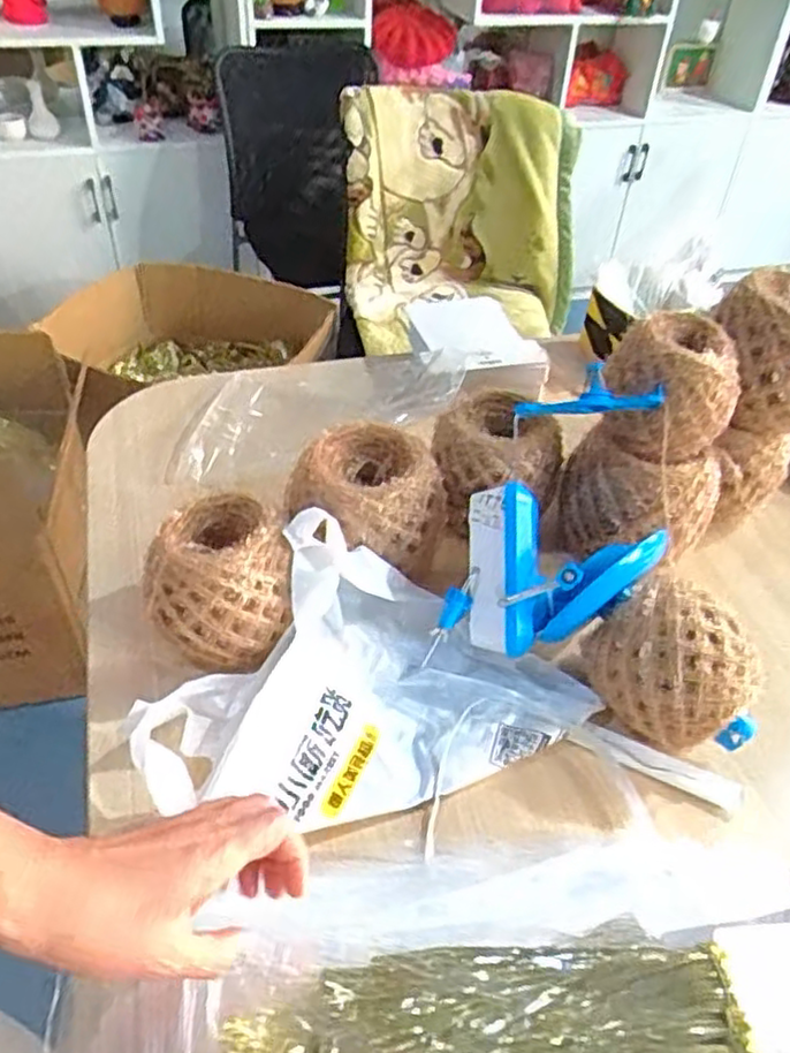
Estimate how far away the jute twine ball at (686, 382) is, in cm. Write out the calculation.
Edge pixels: (668, 311), (668, 463)
True span ≈ 14.6 cm
Span in pixels = 463 − 311 = 152 px
Focal length ≈ 780 px
Depth = focal length × true span / span in pixels = 780 × 14.6 / 152 = 74.9 cm
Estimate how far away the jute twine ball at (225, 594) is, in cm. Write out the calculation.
Edge pixels: (217, 493), (216, 672)
True span ≈ 16.4 cm
Span in pixels = √((217 − 216)² + (672 − 493)²) = 179 px
Depth = focal length × true span / span in pixels = 780 × 16.4 / 179 = 71.5 cm
